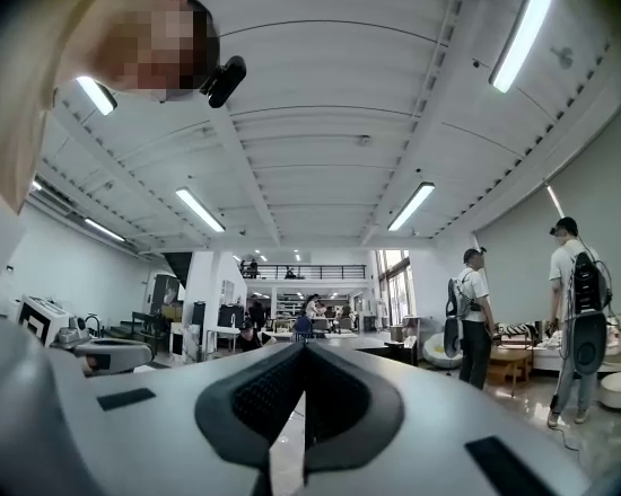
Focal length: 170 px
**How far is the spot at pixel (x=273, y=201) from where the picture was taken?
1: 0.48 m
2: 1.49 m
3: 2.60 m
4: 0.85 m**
3

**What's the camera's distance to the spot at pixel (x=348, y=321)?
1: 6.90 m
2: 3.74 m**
2

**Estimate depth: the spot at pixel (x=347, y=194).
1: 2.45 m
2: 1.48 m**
1

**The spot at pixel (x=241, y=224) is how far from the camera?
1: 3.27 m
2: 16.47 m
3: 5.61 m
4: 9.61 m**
1

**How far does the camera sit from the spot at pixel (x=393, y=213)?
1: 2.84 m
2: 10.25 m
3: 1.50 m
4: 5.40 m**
1

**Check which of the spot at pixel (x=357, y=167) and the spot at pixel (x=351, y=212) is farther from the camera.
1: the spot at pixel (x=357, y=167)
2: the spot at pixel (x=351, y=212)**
2

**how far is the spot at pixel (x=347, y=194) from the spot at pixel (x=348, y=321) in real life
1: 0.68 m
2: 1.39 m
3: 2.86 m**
3

